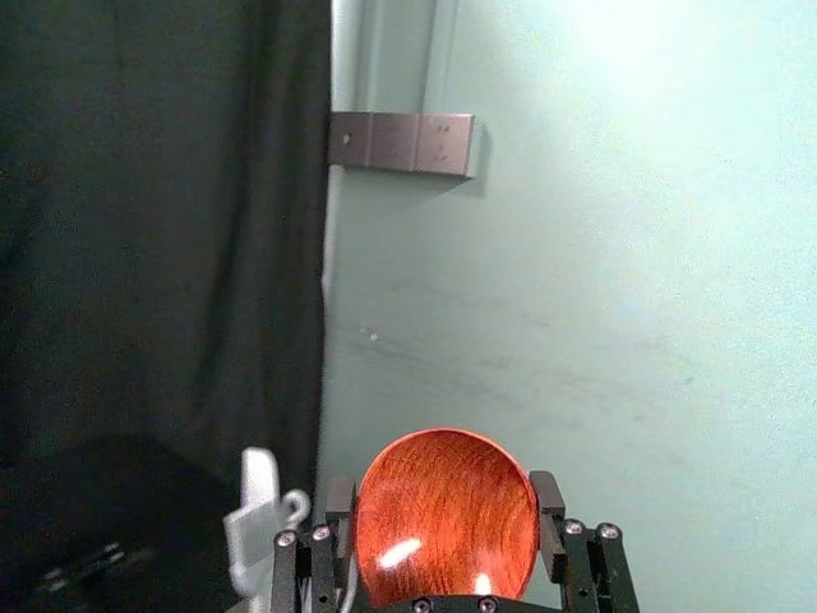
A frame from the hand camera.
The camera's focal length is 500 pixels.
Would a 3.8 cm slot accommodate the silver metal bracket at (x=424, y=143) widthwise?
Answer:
No
